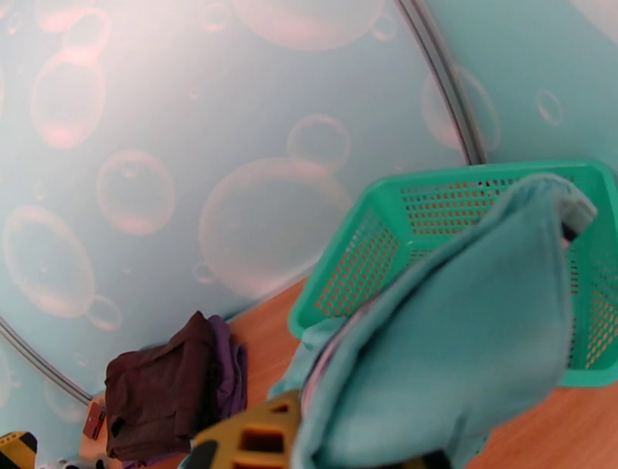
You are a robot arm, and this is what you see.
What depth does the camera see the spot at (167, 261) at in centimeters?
55.2 cm
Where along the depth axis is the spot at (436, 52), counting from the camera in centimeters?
42.6 cm
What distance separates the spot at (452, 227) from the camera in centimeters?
42.5 cm
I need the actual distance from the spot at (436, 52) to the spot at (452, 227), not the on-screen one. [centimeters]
28.3 cm
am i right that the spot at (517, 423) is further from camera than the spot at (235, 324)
no
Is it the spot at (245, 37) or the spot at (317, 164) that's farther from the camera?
the spot at (317, 164)
